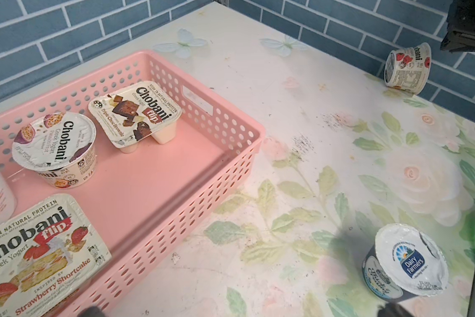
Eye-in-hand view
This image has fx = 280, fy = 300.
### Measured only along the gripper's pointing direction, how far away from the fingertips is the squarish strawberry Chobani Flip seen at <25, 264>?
approx. 13.5 cm

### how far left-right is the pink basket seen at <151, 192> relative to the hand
left: 12.2 cm

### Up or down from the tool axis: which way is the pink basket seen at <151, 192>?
down

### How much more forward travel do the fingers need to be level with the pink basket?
approx. 25.3 cm

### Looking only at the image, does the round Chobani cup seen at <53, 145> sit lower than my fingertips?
no

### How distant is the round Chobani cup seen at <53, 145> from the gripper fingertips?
approx. 34.8 cm

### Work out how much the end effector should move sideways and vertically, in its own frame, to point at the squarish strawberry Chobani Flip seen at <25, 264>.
left: 21.1 cm / down: 13.0 cm

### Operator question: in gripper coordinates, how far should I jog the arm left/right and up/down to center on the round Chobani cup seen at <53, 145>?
left: 23.3 cm / down: 6.6 cm

